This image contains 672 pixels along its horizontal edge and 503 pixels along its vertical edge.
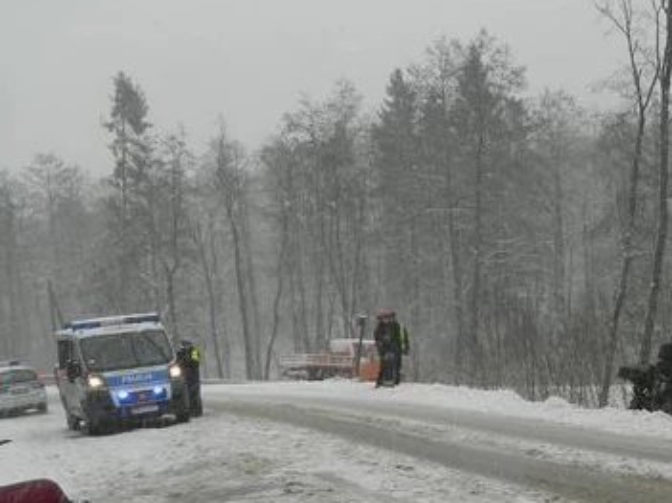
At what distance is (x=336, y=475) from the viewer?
11.2 metres

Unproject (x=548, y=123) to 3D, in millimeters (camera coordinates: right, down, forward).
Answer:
(11266, -6821, 50289)

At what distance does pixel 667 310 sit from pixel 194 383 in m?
18.6

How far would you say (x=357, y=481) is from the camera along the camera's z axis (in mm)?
10708

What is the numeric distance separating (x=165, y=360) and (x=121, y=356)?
2.81 ft

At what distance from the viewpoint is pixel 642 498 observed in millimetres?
8456

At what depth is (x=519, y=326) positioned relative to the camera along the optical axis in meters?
23.5

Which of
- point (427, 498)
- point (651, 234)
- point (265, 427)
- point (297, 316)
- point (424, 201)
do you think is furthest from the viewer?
point (297, 316)

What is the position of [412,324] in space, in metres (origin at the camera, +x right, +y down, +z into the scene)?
(4.41, 4.17, 55.21)

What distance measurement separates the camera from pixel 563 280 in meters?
55.2

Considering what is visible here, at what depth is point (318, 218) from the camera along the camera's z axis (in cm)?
5799

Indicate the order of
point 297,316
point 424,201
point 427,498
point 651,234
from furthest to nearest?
point 297,316
point 424,201
point 651,234
point 427,498

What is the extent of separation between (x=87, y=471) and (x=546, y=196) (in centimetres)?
4112

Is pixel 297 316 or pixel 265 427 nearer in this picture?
pixel 265 427

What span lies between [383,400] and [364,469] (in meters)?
10.5

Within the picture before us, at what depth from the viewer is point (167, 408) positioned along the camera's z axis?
65.4 ft

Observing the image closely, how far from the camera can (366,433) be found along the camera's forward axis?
49.9 feet

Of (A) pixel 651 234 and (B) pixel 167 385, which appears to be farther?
(A) pixel 651 234

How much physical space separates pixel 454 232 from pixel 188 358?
26.5 m

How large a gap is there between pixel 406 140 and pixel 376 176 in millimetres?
2560

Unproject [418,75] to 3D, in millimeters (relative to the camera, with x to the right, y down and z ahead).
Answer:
(4179, -8896, 48628)

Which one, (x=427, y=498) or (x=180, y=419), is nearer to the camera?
(x=427, y=498)

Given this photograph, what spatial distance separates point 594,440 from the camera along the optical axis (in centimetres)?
1266
